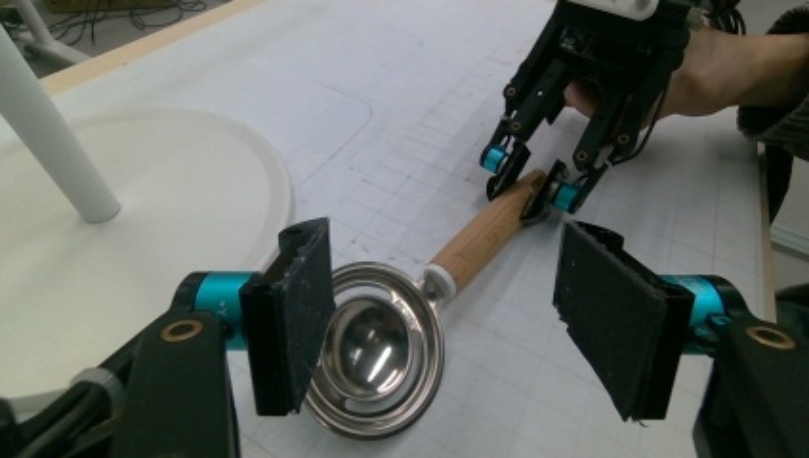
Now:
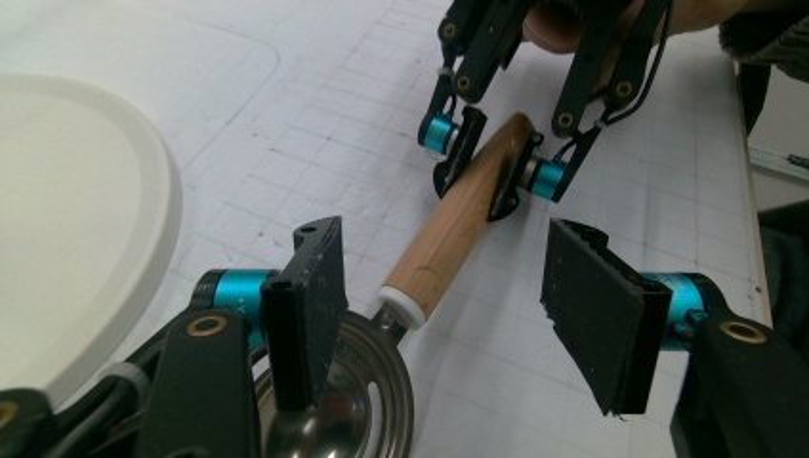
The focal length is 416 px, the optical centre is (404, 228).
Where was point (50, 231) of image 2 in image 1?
[205, 220]
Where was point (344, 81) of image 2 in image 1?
[422, 134]
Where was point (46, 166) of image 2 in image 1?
[203, 175]
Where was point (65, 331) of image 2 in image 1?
hidden
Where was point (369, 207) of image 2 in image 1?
[437, 231]
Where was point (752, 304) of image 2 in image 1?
hidden
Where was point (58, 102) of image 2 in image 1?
[211, 130]
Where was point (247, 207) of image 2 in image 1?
[343, 220]
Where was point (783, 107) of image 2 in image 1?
out of view
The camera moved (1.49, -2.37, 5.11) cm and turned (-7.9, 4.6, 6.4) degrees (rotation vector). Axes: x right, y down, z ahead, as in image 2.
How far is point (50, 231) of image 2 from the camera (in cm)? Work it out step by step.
Match in image 1: (205, 220)
Lens distortion: small
Without the rotation = (205, 220) rotated by (7.9, -4.6, -6.4) degrees = (157, 186)
Shift in x = 157 - 50 = 107 px
Pixels from centre = 157 - 404 = -247 px
Depth = (focal length × move right - pixels from centre × move ahead) / shift = (416 × 1.49 - (-247) × 5.11) / 107 = (619.84 - (-1262.17)) / 107 = 1882.01 / 107 = 17.6 cm
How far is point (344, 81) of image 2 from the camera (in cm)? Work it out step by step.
Match in image 1: (422, 134)
Lens distortion: small
Without the rotation = (422, 134) rotated by (7.9, -4.6, -6.4) degrees = (374, 72)
Shift in x = 374 - 344 = 30 px
Pixels from centre = 374 - 404 = -30 px
Depth = (focal length × move right - pixels from centre × move ahead) / shift = (416 × 1.49 - (-30) × 5.11) / 30 = (619.84 - (-153.3)) / 30 = 773.14 / 30 = 25.8 cm
